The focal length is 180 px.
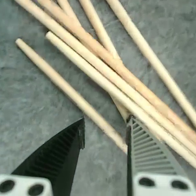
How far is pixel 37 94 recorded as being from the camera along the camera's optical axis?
12.1 cm

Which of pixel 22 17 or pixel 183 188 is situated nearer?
pixel 183 188

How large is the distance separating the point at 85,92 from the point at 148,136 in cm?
4.8

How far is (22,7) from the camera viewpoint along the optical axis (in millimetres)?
111

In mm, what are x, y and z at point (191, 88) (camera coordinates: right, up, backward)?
(65, 6, -132)

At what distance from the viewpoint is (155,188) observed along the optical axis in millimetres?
72

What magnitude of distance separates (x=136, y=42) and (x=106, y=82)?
3.3 centimetres

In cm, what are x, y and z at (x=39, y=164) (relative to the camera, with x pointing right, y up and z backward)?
(-2.9, -3.2, -8.8)

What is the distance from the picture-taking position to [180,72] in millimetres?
129

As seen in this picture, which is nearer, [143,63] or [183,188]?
[183,188]

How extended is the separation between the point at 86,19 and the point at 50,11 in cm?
2.3

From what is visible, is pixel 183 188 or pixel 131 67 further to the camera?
pixel 131 67

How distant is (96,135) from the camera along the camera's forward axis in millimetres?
130

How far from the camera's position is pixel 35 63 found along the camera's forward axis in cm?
11.5

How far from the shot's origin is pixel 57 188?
7.8cm

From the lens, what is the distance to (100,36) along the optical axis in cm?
11.8

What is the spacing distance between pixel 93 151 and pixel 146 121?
0.043 meters
